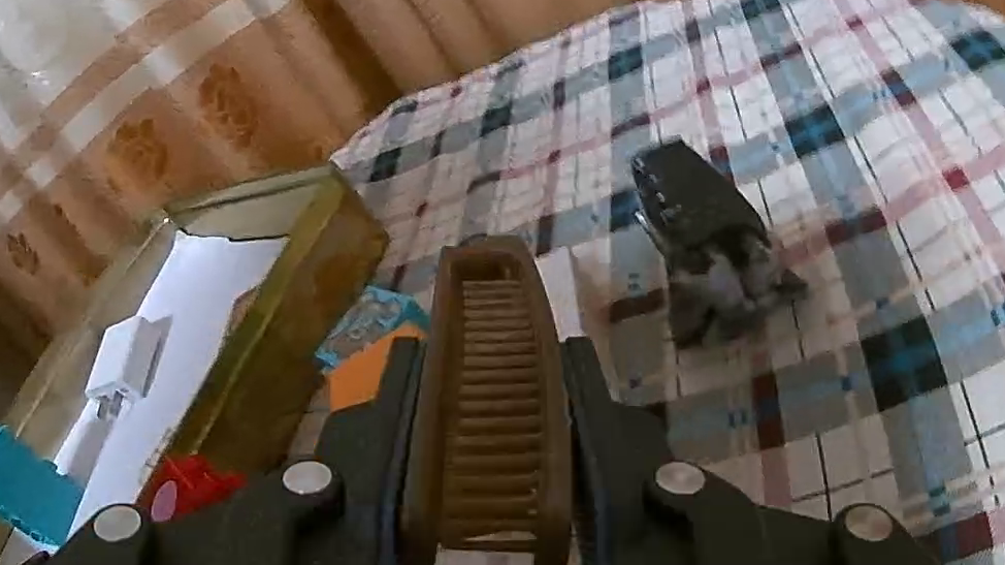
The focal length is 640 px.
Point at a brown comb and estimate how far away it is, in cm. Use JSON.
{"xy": [487, 480], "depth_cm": 8.6}
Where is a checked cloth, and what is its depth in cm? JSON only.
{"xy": [997, 345], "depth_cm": 12.3}
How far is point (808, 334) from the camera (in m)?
0.17
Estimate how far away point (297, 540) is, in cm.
6.9
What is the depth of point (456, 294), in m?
0.12
